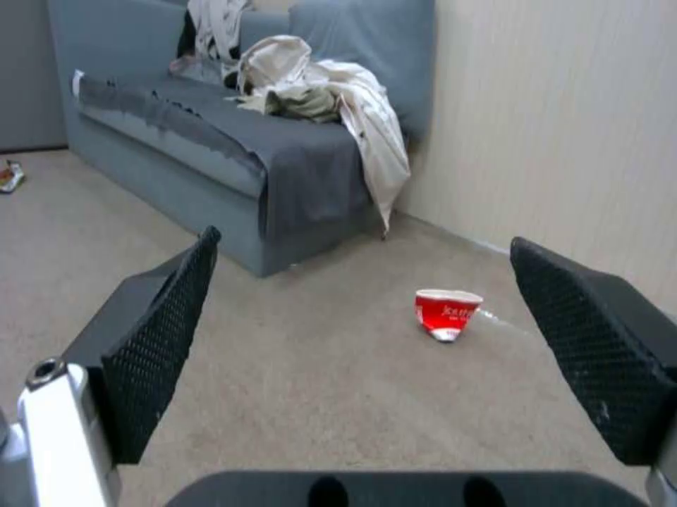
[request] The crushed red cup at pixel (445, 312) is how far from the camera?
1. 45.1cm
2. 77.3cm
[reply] 2
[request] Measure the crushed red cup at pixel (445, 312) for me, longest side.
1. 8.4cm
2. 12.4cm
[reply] 2
